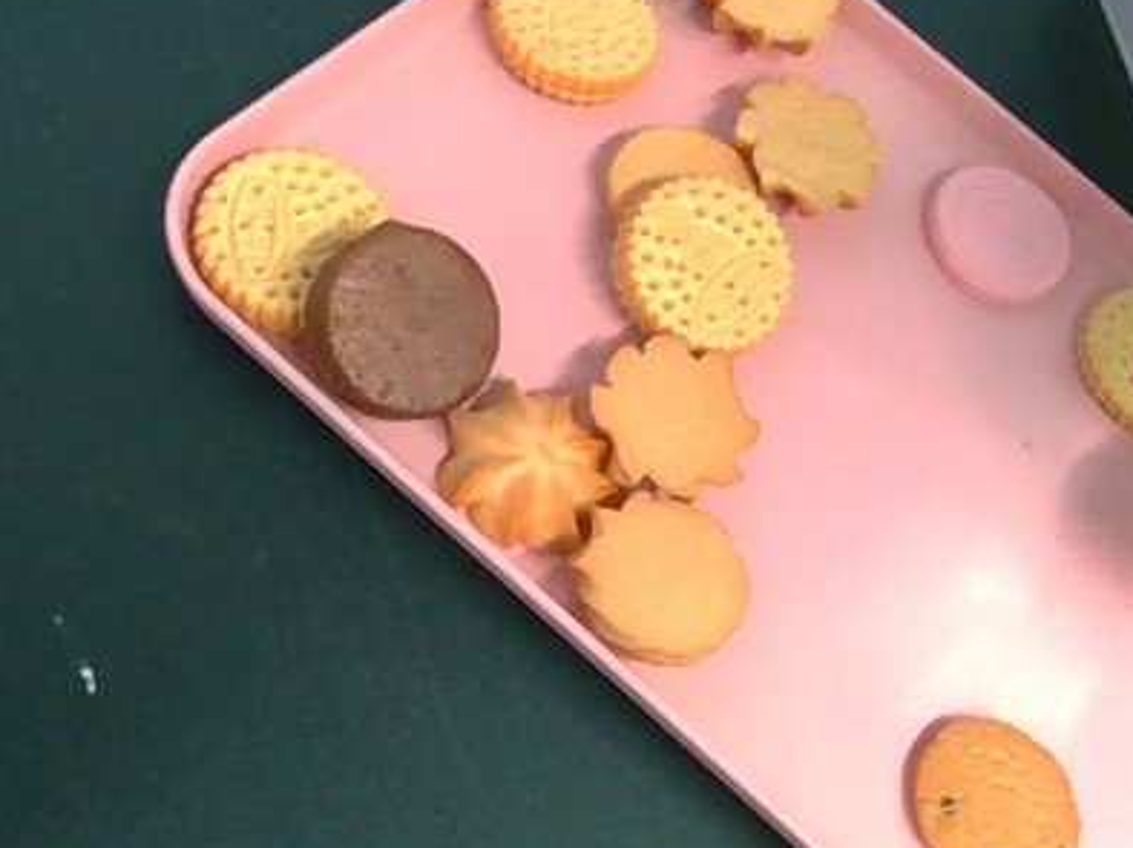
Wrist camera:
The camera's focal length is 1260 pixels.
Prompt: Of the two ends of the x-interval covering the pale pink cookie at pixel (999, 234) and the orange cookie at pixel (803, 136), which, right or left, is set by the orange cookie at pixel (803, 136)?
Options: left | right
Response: left

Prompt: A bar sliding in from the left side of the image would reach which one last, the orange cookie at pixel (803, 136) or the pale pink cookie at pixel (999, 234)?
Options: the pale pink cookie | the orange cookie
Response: the pale pink cookie

